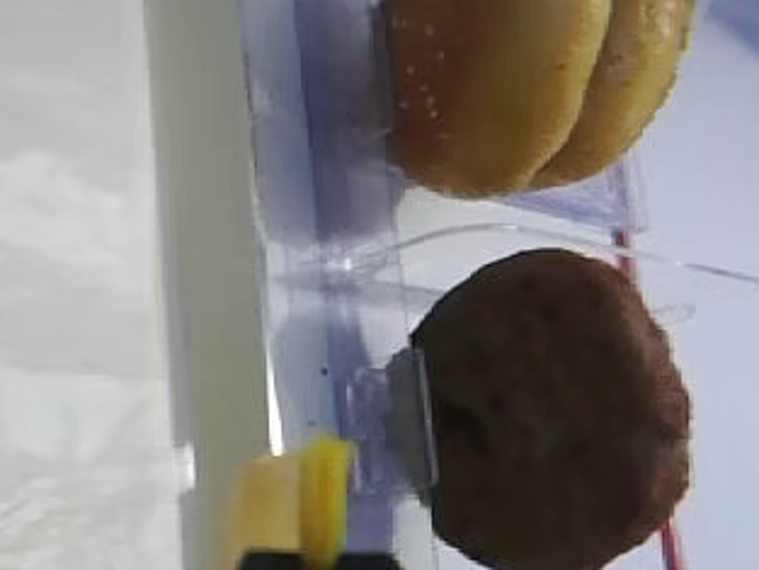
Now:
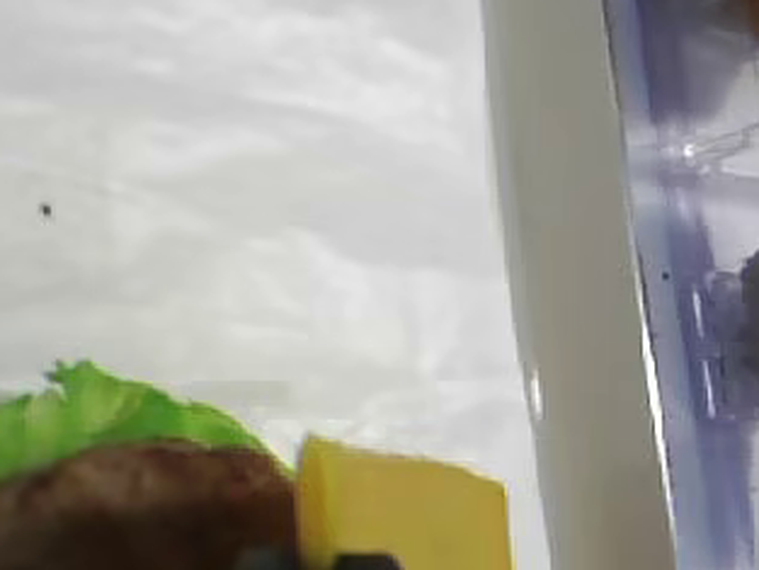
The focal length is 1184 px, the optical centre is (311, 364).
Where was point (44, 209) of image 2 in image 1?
out of view
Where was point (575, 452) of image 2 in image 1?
[220, 525]
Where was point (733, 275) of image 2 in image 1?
[380, 370]
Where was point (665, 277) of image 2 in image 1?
[324, 372]
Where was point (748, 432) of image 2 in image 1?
[393, 503]
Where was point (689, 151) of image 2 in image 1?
[348, 265]
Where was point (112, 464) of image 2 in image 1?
out of view
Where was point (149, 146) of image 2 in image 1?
out of view
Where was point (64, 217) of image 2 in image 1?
out of view
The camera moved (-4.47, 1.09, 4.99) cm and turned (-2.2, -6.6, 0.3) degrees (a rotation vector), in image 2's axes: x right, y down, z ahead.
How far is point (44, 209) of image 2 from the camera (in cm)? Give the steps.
Same point in image 1: out of view, so can't triangulate
Depth by eye ~ 20.0 cm
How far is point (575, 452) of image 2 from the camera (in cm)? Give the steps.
Same point in image 1: (220, 525)
Lens distortion: small
Without the rotation = (220, 525) rotated by (2.2, 6.6, -0.3) degrees = (357, 479)
Disparity in x = 357 - 575 = -218 px
Pixels from centre = 357 - 311 = 46 px
Depth = (focal length * move right - pixels from centre * move ahead) / disparity = (1184 * (-4.47) - 46 * 4.99) / (-218) = (-5292.48 - 229.54) / (-218) = -5522.02 / (-218) = 25.3 cm
